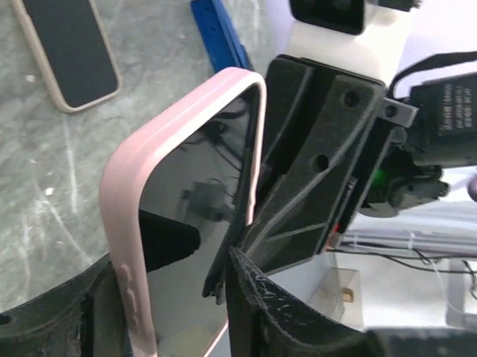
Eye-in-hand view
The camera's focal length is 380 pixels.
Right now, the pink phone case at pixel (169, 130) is 0.06m from the gripper tips.
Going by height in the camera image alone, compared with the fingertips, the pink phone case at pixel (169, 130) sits higher.
